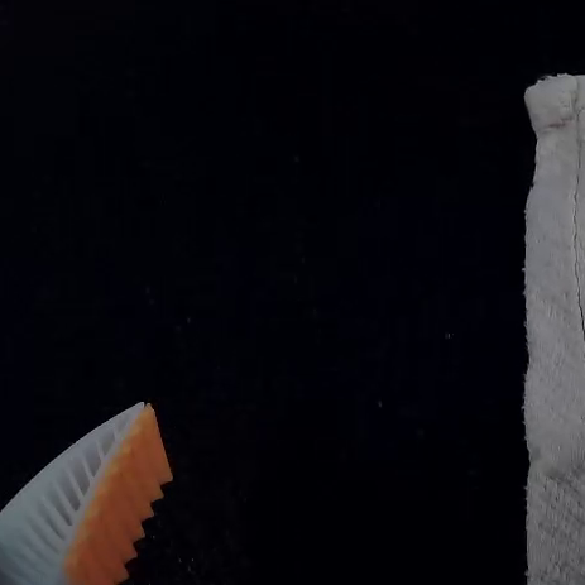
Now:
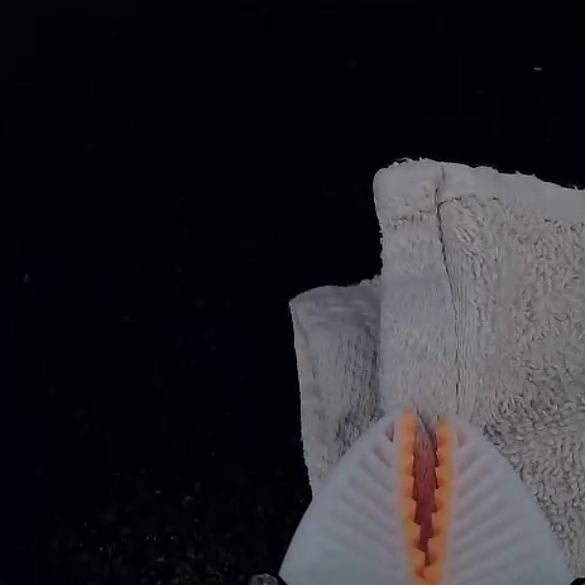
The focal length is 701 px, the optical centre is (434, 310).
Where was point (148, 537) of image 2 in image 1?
out of view
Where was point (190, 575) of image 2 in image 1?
out of view
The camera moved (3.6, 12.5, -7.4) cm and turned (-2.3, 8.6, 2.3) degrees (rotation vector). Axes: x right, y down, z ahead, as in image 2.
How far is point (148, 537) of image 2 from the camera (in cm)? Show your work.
Match in image 1: out of view, so can't triangulate
Estimated depth ~ 15.8 cm
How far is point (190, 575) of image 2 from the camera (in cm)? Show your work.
Match in image 1: out of view, so can't triangulate
Estimated depth ~ 15.5 cm
